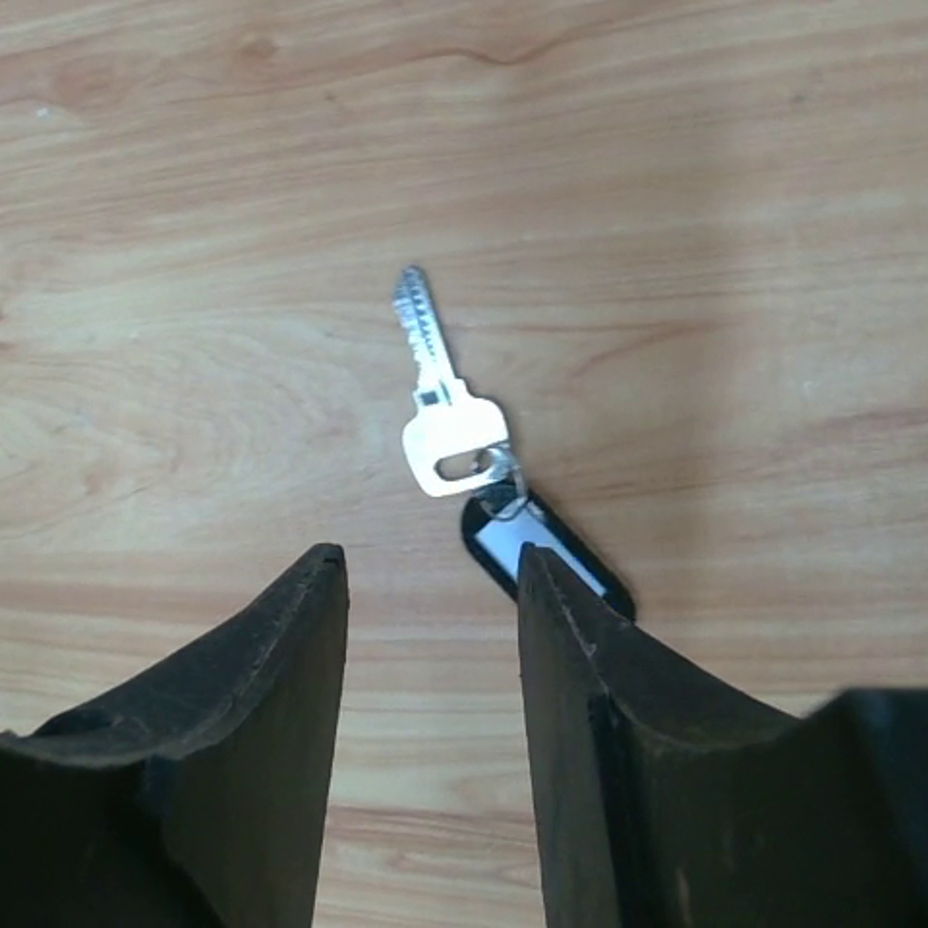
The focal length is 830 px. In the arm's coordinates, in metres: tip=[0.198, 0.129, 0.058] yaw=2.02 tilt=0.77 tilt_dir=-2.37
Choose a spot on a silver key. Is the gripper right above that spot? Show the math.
Silver key: at (461, 426)
Where the gripper would land: (468, 506)
Error right in the image ≈ -0.001 m
Error up in the image ≈ 0.018 m
Image right, in the arm's axes = (cos(yaw), sin(yaw)) = (cos(2.02), sin(2.02)) = (-0.434, 0.901)
Image up, in the arm's axes = (-sin(yaw), cos(yaw)) = (-0.901, -0.434)
Move = error right × image right + error up × image up = -0.001 × (-0.434, 0.901) + 0.018 × (-0.901, -0.434) = (-0.016, -0.009) m
New position = tip + move = (0.198, 0.129) + (-0.016, -0.009) = (0.182, 0.120) m
Distance to move = √((-0.016)² + (-0.009)²) = 0.018 m
Lined up (within 0.02 m)? 0.018 < 0.02, so yes
